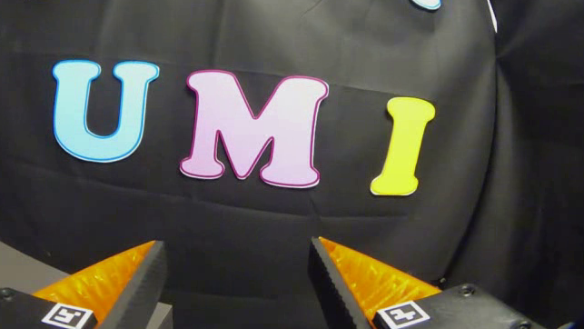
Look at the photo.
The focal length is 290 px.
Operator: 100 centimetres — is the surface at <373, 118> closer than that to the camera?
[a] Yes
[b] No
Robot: a
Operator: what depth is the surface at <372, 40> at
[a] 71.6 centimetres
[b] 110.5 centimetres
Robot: a
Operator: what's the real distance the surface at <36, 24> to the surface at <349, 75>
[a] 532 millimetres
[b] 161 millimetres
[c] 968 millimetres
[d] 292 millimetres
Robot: c
